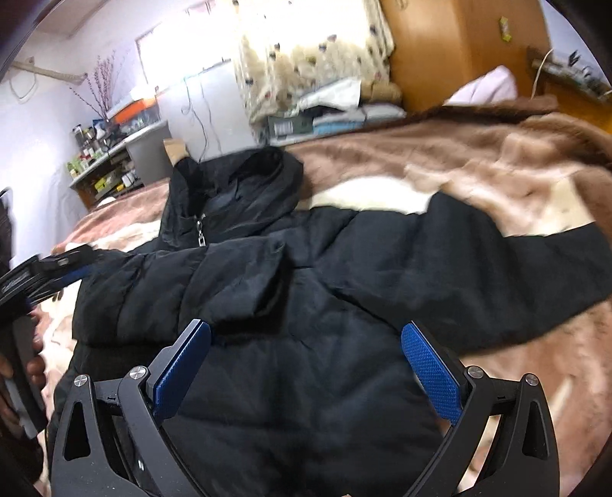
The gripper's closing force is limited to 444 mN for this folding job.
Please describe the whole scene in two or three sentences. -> A black puffer jacket lies on a bed covered with a brown and cream blanket, with one sleeve folded across its front and the other stretched out to the side. Two black gripper fingers with blue pads reach in from the bottom, and a hand and part of another black device show at the left edge. Behind the bed are a cluttered desk, a patterned curtain and some wooden furniture.
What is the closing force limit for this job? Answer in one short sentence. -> The closing force limit is 444 mN.
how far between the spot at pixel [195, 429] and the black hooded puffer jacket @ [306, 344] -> Around 123 millimeters.
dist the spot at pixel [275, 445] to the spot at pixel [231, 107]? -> Around 1563 millimeters, point to point.
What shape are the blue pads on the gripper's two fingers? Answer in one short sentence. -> The blue pads look like flat, narrow rectangles.
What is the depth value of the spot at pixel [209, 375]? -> Somewhere near 180 millimeters.
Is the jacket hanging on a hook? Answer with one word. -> No
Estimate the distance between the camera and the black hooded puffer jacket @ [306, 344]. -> Estimated at 188 millimeters.
